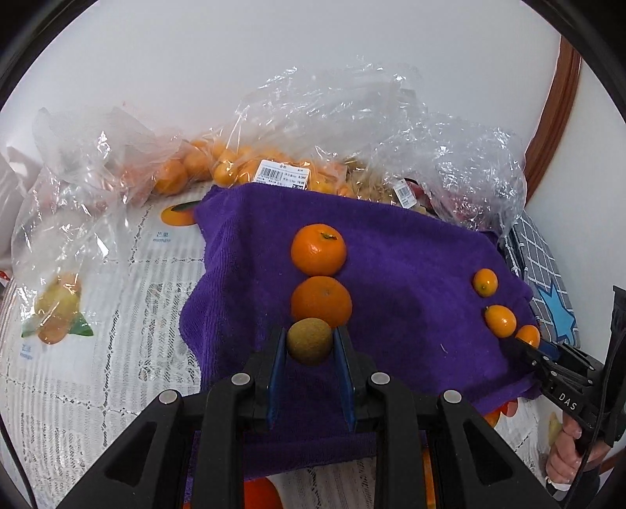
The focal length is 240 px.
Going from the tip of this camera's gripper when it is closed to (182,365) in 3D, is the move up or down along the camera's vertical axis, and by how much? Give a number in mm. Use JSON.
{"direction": "down", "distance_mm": 23}

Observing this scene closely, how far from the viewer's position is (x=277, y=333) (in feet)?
0.357

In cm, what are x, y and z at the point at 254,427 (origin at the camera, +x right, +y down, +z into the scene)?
(-1.8, 5.0, 6.5)

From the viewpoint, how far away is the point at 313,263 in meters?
0.172

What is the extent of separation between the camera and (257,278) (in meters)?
0.174

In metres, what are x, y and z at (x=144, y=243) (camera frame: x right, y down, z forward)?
(-0.145, -0.025, 0.175)

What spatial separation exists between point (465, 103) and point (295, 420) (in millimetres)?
537

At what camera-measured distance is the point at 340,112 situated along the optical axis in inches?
10.32

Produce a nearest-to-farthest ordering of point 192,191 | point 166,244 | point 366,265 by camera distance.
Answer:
point 166,244 → point 366,265 → point 192,191

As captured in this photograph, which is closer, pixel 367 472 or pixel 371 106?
pixel 367 472

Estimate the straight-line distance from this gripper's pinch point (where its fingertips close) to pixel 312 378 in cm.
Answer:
3.1

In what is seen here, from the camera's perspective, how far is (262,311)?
0.525 feet

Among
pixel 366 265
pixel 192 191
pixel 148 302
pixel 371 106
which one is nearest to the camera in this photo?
pixel 148 302

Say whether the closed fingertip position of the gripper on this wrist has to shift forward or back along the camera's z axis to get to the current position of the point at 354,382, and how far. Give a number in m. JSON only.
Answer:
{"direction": "back", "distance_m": 0.054}

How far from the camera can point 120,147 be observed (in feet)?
0.483

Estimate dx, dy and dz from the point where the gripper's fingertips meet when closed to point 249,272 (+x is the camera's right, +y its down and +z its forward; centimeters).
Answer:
(-4.2, -3.4, 3.9)

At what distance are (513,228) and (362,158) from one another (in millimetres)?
280

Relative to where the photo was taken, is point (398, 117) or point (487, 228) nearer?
point (398, 117)

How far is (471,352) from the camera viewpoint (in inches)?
7.00

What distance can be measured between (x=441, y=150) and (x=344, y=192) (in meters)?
0.180

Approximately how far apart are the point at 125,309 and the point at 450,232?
1.118ft

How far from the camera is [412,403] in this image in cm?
6.3

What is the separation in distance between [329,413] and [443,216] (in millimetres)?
283

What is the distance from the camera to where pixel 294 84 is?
0.224 m

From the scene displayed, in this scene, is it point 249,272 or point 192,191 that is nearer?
point 249,272

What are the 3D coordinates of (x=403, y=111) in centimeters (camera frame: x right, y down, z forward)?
(13.8, -23.3, 27.3)

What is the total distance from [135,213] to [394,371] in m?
0.264
